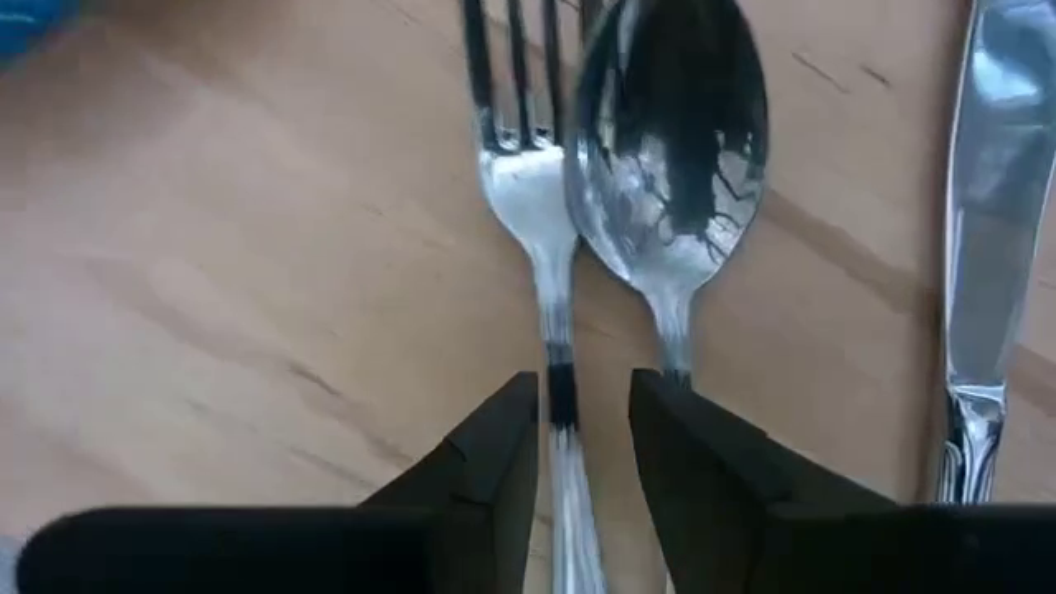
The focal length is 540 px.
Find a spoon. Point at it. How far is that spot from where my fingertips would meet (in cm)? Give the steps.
Where the fingertips would meet: at (583, 391), depth ~ 10.9 cm
Spoon: at (669, 147), depth ~ 10.4 cm
Ahead = object depth - fingertip depth = 10.4 - 10.9 = -0.5 cm
Right of the fingertips ~ 1.6 cm
Down from the fingertips ~ -4.8 cm
Distance = sqrt(ahead**2 + right**2 + down**2) = sqrt((-0.5)**2 + 1.6**2 + (-4.8)**2) = 5.1 cm
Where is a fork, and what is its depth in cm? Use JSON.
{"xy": [518, 149], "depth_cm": 11.1}
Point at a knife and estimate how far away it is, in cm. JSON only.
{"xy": [1002, 146], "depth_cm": 10.5}
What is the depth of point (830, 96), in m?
0.109
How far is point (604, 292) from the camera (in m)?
0.115
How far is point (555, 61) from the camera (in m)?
0.110
